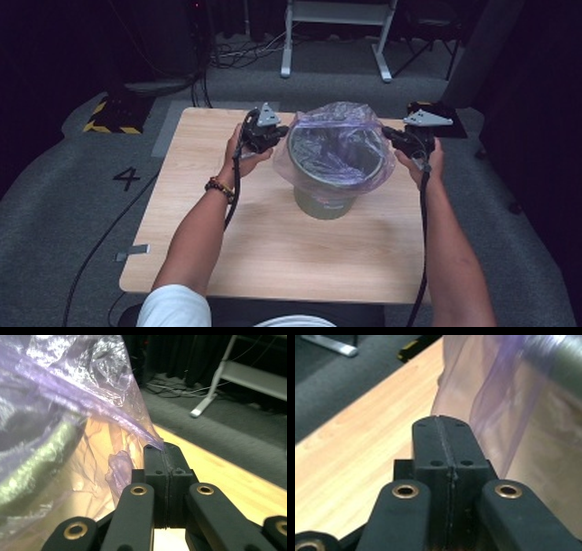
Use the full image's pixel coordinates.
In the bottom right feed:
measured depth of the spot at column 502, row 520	6.7 centimetres
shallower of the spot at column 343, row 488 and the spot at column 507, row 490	the spot at column 507, row 490
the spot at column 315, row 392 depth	152.1 centimetres
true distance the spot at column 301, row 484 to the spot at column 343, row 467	4.5 centimetres
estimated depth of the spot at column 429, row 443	9.8 centimetres
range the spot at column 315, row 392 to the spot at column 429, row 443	157.3 centimetres
